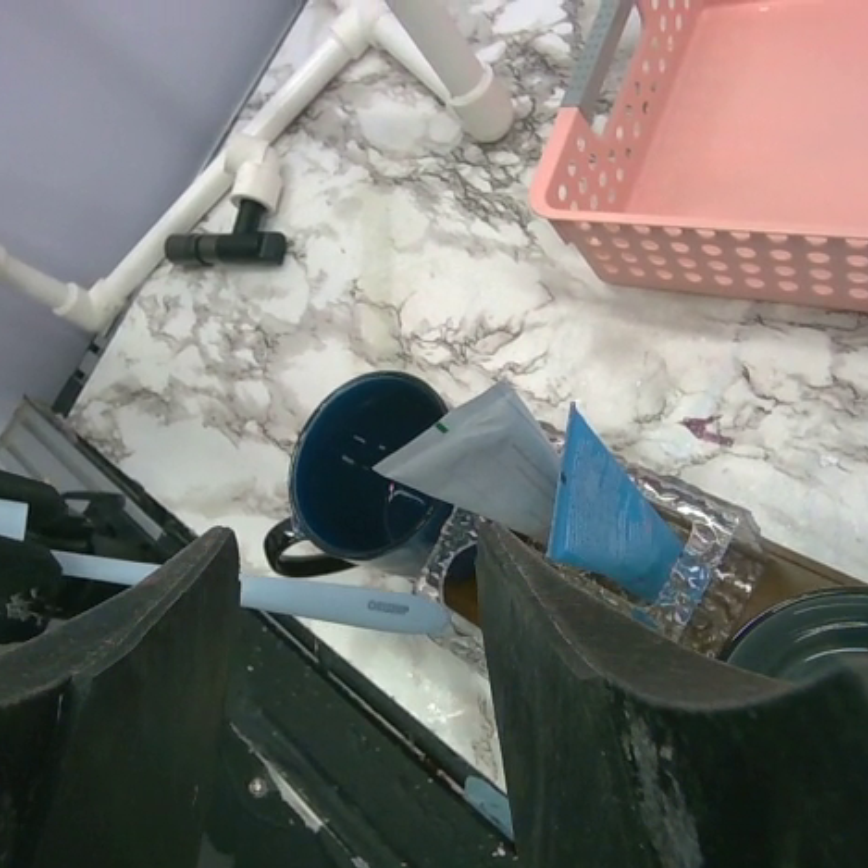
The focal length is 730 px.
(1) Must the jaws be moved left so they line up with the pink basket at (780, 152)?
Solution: no
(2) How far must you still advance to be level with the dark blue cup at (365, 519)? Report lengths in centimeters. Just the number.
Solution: 13.9
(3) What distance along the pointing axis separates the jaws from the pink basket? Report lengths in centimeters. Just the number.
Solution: 28.9
